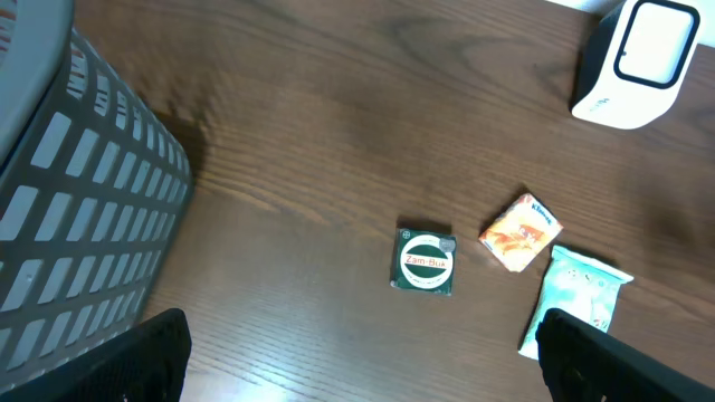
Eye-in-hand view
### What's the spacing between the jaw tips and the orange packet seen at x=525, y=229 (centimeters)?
34.9

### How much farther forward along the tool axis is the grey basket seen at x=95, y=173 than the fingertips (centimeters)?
12.1

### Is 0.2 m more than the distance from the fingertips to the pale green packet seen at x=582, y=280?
no

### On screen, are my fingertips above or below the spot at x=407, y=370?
above

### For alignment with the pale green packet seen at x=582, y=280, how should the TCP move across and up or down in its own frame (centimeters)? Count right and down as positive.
24.2, 17.7

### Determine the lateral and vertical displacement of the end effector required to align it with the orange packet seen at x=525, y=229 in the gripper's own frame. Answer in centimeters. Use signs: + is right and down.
18.1, 12.8

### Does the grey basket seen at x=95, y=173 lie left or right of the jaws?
left

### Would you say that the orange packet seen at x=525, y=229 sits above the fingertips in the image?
yes

